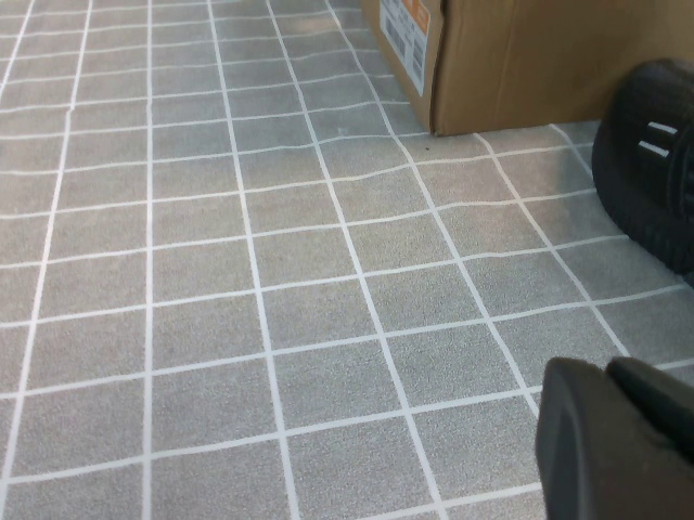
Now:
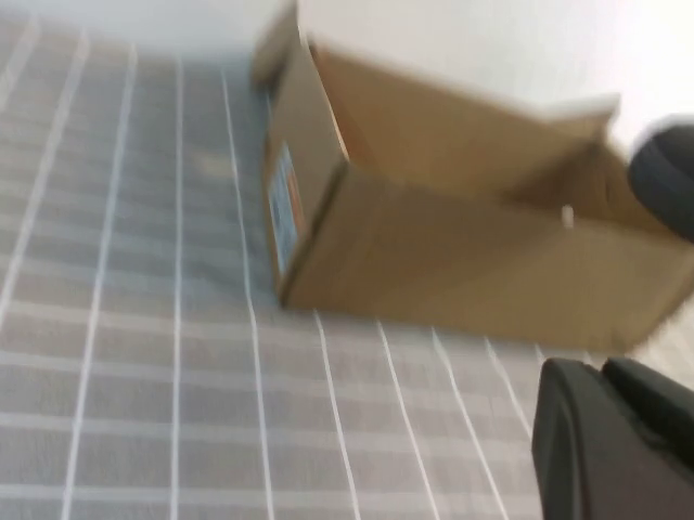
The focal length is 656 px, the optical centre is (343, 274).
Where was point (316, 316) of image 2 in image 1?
[476, 136]
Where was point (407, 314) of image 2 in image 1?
[583, 102]
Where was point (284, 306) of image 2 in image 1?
[435, 131]
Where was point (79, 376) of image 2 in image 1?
[246, 249]
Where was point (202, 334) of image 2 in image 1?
[357, 182]
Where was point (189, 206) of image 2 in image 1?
[302, 70]
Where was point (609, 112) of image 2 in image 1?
out of view
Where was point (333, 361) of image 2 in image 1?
[512, 172]
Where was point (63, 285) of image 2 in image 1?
[202, 173]
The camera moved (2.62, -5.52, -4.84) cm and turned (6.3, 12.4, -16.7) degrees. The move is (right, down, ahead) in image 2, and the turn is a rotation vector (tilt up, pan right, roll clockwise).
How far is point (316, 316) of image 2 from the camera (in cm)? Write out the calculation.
In image 1: (476, 136)
Lens distortion: small
With the camera's turn undone = (476, 136) rotated by (-6.3, -12.4, 16.7) degrees = (356, 234)
Disparity in y = 234 - 316 = -82 px
Pixels from centre = 234 - 274 = -40 px
Depth = (focal length × move down - pixels from centre × move ahead) / disparity = (656 × (-5.52) - (-40) × (-4.84)) / (-82) = (-3621.12 - 193.6) / (-82) = -3814.72 / (-82) = 46.5 cm
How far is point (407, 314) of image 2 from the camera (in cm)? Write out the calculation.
In image 1: (583, 102)
Lens distortion: small
With the camera's turn undone = (583, 102) rotated by (-6.3, -12.4, 16.7) degrees = (456, 234)
Disparity in y = 234 - 314 = -80 px
Pixels from centre = 234 - 274 = -40 px
Depth = (focal length × move down - pixels from centre × move ahead) / disparity = (656 × (-5.52) - (-40) × (-4.84)) / (-80) = (-3621.12 - 193.6) / (-80) = -3814.72 / (-80) = 47.7 cm
